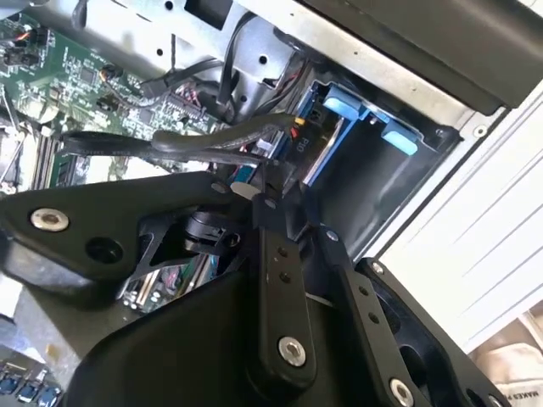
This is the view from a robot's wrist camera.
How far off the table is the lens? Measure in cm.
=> 30.7
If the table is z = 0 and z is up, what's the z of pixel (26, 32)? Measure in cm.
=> 2.1
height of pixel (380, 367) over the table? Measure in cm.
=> 26.2
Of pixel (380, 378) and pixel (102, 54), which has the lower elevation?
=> pixel (102, 54)
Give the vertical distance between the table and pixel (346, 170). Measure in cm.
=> 7.4
